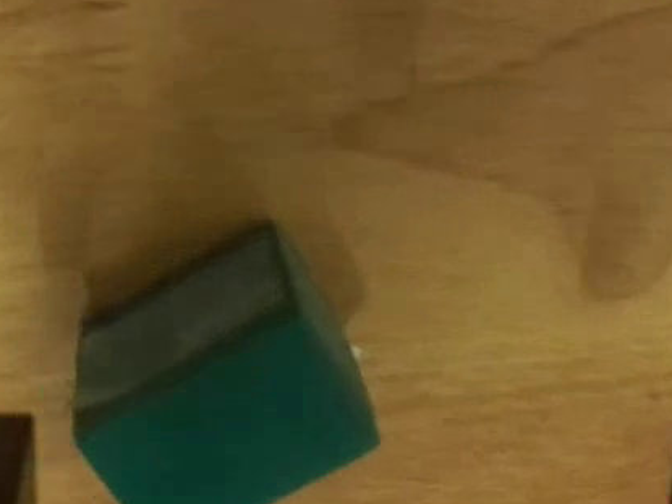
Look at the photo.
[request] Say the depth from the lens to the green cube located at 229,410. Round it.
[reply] It's roughly 17 centimetres from the lens.
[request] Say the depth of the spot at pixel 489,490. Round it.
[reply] It's roughly 23 centimetres from the lens.
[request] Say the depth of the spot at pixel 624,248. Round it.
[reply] It's roughly 22 centimetres from the lens.
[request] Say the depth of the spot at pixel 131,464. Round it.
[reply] It's roughly 18 centimetres from the lens.
